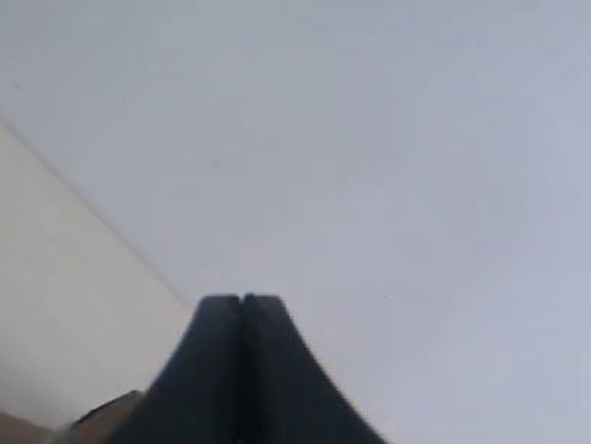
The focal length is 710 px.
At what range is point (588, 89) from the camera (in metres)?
0.65

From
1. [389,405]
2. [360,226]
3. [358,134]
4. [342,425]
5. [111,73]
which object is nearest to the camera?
[342,425]

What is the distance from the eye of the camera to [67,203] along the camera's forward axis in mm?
633

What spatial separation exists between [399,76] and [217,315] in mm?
548

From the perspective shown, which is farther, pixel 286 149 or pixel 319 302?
pixel 319 302

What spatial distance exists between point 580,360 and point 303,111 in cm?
42.9

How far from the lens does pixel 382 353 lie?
0.80 meters

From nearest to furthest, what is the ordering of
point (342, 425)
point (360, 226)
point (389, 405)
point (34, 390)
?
point (342, 425) → point (34, 390) → point (360, 226) → point (389, 405)

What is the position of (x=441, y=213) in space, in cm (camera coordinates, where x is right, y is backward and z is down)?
(14.1, -71.0, -0.9)

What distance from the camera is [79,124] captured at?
2.045ft

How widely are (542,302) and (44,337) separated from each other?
515 mm

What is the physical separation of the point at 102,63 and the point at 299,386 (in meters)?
0.55

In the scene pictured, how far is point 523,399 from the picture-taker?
849 mm

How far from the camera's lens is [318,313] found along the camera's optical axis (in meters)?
0.77

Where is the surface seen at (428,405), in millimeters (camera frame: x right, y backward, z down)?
(147, -845, 203)

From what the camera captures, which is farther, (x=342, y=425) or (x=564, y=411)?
(x=564, y=411)

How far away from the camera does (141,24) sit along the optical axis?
1.891ft

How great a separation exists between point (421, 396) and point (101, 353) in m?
0.42

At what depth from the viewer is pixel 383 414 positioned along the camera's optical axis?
847 mm

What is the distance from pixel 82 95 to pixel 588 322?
0.57m

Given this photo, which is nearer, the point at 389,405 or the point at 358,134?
the point at 358,134

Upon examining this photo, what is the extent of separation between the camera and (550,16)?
2.003 feet

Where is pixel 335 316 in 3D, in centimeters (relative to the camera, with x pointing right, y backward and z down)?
(4.1, -77.0, 9.8)
